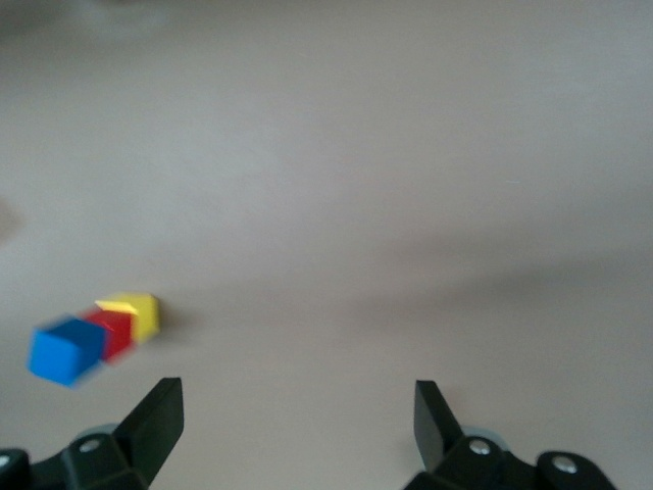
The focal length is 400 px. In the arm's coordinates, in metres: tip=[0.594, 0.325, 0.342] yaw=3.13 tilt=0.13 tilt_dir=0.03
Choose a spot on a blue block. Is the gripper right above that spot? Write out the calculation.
Blue block: at (66, 346)
Spot straight below the gripper: (353, 260)
Error right in the picture ≈ -0.267 m
Error up in the picture ≈ -0.061 m
Picture right, in the arm's axes = (cos(yaw), sin(yaw)) = (cos(3.13), sin(3.13)) = (-1.000, 0.012)
Picture up, in the arm's axes = (-sin(yaw), cos(yaw)) = (-0.012, -1.000)
Move = error right × picture right + error up × picture up = -0.267 × (-1.000, 0.012) + (-0.061) × (-0.012, -1.000) = (0.268, 0.058) m
Target = tip + move = (0.594, 0.325) + (0.268, 0.058) = (0.862, 0.383) m
Length of the move = √(0.268² + 0.058²) = 0.274 m
Lined up (within 0.02 m)? 0.274 ≥ 0.02, so no
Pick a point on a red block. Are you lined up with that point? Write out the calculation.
Red block: at (116, 322)
Spot straight below the gripper: (353, 260)
Error right in the picture ≈ -0.264 m
Error up in the picture ≈ -0.059 m
Picture right, in the arm's axes = (cos(yaw), sin(yaw)) = (cos(3.13), sin(3.13)) = (-1.000, 0.012)
Picture up, in the arm's axes = (-sin(yaw), cos(yaw)) = (-0.012, -1.000)
Move = error right × picture right + error up × picture up = -0.264 × (-1.000, 0.012) + (-0.059) × (-0.012, -1.000) = (0.265, 0.056) m
Target = tip + move = (0.594, 0.325) + (0.265, 0.056) = (0.859, 0.381) m
Length of the move = √(0.265² + 0.056²) = 0.271 m
Lined up (within 0.02 m)? 0.271 ≥ 0.02, so no
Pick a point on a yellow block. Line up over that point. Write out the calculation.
Yellow block: at (141, 305)
Spot straight below the gripper: (353, 260)
Error right in the picture ≈ -0.271 m
Error up in the picture ≈ -0.056 m
Picture right, in the arm's axes = (cos(yaw), sin(yaw)) = (cos(3.13), sin(3.13)) = (-1.000, 0.012)
Picture up, in the arm's axes = (-sin(yaw), cos(yaw)) = (-0.012, -1.000)
Move = error right × picture right + error up × picture up = -0.271 × (-1.000, 0.012) + (-0.056) × (-0.012, -1.000) = (0.272, 0.053) m
Target = tip + move = (0.594, 0.325) + (0.272, 0.053) = (0.866, 0.378) m
Length of the move = √(0.272² + 0.053²) = 0.277 m
Lined up already (within 0.02 m)? 0.277 ≥ 0.02, so no
